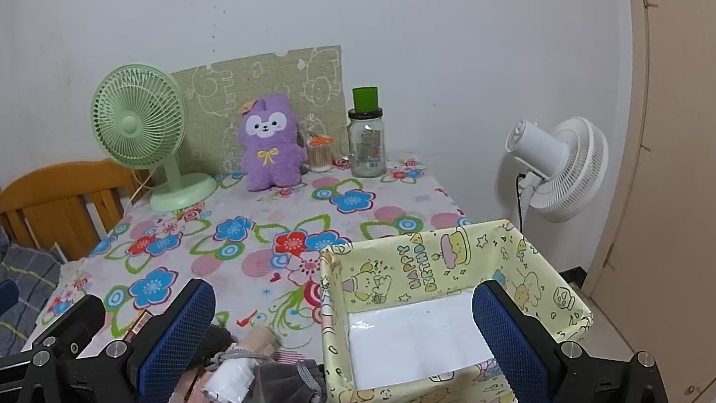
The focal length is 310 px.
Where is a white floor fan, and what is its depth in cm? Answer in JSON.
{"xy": [565, 160], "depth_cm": 62.1}
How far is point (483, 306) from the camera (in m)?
0.099
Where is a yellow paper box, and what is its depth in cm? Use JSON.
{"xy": [402, 270], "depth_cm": 29.4}
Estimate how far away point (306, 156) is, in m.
0.711
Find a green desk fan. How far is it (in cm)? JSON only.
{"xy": [136, 108], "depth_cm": 46.7}
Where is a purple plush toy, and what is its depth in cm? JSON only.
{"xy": [274, 156], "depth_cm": 63.5}
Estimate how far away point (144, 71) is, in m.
0.456
